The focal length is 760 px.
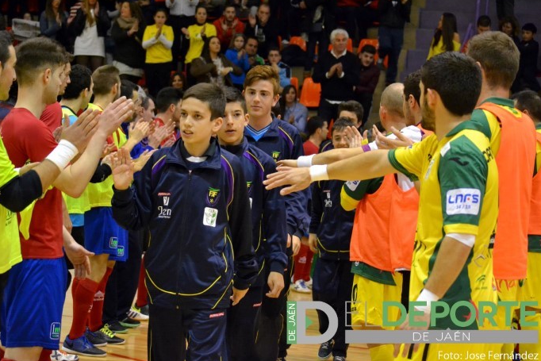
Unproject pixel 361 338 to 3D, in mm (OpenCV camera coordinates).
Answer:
(551, 958, 4599)

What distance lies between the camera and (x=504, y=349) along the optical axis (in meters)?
5.27

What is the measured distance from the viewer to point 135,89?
8753 mm

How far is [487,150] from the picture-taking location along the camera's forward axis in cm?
350

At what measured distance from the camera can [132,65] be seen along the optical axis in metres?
15.1

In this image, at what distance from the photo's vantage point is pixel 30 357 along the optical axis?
487 centimetres

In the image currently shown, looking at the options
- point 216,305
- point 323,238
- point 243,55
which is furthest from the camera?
point 243,55

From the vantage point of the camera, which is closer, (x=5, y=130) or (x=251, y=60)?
(x=5, y=130)

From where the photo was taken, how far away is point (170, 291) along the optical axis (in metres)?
4.45

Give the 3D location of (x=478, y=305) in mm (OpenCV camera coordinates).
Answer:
(974, 582, 3547)

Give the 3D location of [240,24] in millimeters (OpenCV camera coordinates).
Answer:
(-610, -3207, 15522)

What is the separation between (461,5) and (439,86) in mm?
14070

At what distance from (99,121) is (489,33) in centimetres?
235

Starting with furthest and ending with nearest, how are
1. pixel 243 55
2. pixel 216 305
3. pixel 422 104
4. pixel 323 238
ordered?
pixel 243 55
pixel 323 238
pixel 216 305
pixel 422 104

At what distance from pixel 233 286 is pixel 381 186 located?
157cm

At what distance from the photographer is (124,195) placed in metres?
4.35

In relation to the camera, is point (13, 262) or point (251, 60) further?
point (251, 60)

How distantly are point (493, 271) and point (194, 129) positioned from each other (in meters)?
1.96

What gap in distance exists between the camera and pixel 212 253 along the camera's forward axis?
450 centimetres

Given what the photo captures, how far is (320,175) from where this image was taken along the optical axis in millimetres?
4217

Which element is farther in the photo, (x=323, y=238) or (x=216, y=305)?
(x=323, y=238)

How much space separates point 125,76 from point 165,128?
890 cm

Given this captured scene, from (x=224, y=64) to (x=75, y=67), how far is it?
7.94m
